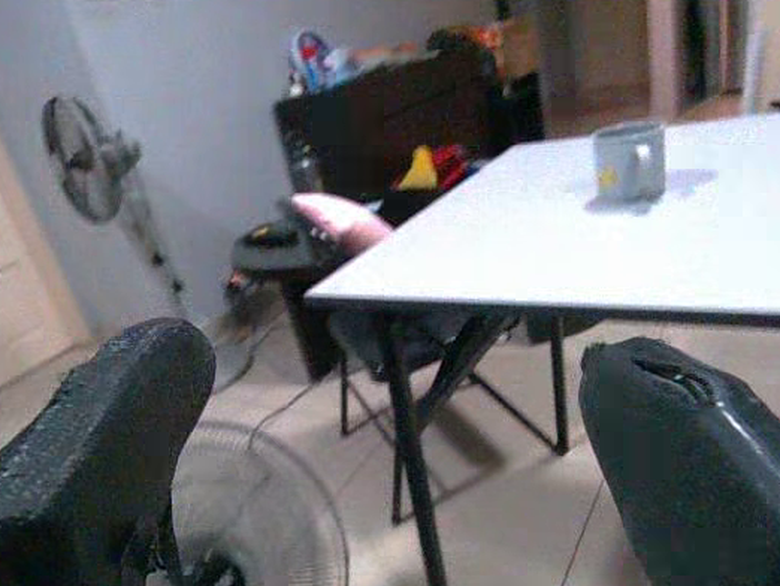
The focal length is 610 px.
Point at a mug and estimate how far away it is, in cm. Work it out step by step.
Position in the image: (629, 148)
Opposite edges: (628, 123), (628, 199)
Size in the image = 199 - 123 = 76 px
Physical size ~ 9.4 cm
Distance from the camera = focal length * physical size / size in the image = 610 * 9.4 / 76 = 75.4 cm
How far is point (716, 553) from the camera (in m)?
0.07
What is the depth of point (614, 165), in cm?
71.8
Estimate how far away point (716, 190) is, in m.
0.68
